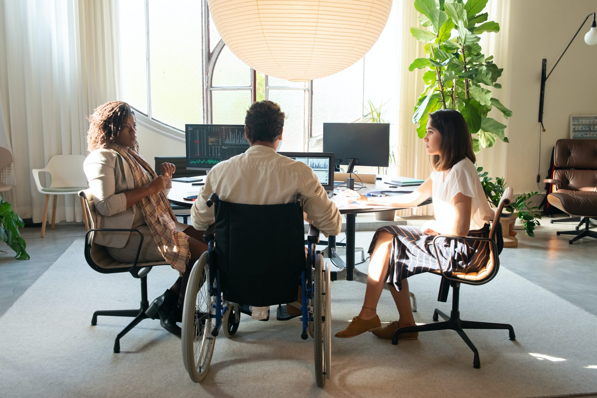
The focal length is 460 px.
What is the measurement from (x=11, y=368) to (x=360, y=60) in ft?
15.2

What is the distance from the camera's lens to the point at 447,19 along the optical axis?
13.7ft

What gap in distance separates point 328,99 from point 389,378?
3947 millimetres

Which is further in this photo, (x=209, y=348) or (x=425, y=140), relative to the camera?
(x=425, y=140)

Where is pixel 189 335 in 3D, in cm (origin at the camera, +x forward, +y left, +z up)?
(175, 42, -52)

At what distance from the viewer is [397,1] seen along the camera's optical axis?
4.95 meters

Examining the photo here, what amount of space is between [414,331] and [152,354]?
127 cm

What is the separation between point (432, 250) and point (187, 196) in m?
1.38

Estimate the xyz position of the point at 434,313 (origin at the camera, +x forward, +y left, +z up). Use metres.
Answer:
(2.58, -0.76, -0.65)

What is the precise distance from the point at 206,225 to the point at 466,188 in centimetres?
116

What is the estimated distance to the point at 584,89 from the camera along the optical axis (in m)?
5.39

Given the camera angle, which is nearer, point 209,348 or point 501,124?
point 209,348

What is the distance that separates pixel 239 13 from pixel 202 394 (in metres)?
1.64

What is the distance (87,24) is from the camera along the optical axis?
4.57 meters

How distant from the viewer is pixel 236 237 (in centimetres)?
176

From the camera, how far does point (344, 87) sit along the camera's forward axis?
5398 mm

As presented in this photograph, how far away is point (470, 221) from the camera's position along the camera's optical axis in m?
2.12

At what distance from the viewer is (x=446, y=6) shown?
4.13 metres

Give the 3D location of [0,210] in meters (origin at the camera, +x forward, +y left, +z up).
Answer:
(3.48, 2.26, -0.09)

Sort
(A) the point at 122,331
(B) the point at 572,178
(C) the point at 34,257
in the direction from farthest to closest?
(B) the point at 572,178 → (C) the point at 34,257 → (A) the point at 122,331

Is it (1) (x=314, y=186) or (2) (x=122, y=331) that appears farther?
(2) (x=122, y=331)

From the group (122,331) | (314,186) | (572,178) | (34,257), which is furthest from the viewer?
(572,178)

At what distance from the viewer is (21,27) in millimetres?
4457
